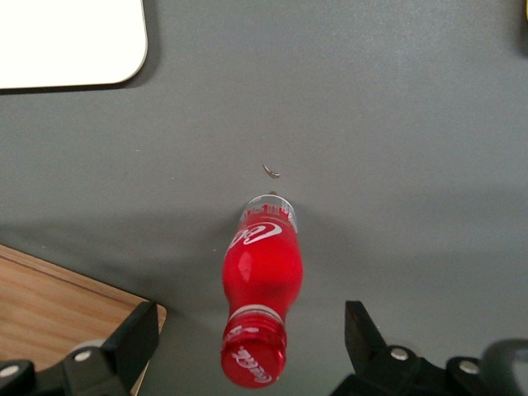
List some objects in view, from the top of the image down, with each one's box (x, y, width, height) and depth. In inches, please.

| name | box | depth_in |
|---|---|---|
| white tray | [0, 0, 147, 89] | 10.5 |
| red coca-cola bottle | [221, 195, 82, 193] | 7.0 |
| wooden board | [0, 245, 145, 126] | 10.4 |

